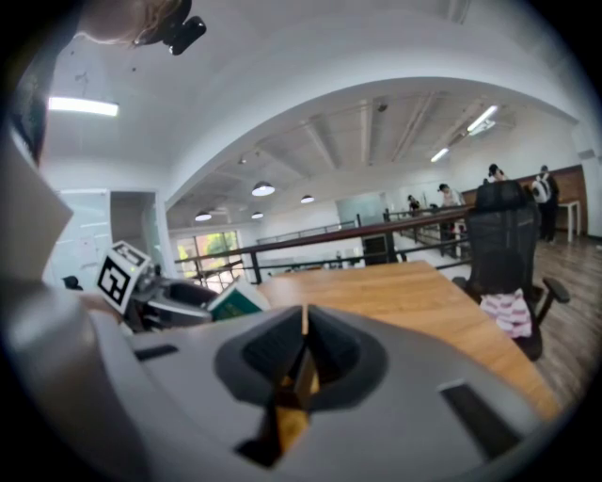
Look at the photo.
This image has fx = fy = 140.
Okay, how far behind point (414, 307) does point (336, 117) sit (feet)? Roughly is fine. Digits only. 8
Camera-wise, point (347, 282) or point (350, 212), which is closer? point (347, 282)
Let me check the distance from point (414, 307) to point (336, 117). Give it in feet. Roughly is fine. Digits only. 14
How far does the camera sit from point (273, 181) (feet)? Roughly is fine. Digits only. 20
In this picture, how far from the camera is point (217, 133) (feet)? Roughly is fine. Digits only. 5
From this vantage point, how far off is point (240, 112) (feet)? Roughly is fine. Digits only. 4
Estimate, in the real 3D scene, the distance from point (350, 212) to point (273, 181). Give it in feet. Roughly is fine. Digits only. 12
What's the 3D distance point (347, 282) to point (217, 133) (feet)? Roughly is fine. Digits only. 7
